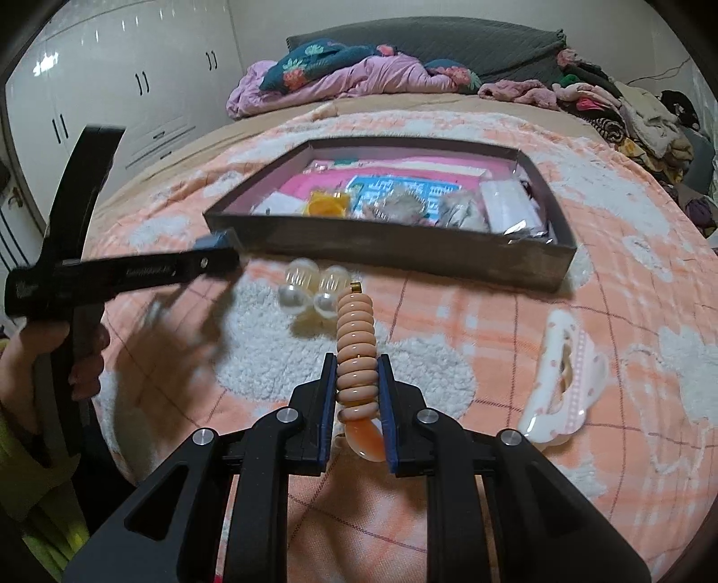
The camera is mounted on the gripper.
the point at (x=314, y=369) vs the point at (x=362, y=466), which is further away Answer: the point at (x=314, y=369)
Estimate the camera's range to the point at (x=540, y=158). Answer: 34.8 cm
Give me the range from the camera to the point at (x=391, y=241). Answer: 17.6 cm
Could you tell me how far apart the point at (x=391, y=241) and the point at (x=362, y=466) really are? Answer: 13.4 cm
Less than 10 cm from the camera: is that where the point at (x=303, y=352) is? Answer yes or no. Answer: no
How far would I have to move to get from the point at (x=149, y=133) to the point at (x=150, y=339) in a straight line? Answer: 238.0 cm
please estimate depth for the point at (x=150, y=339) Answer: 18.2 cm
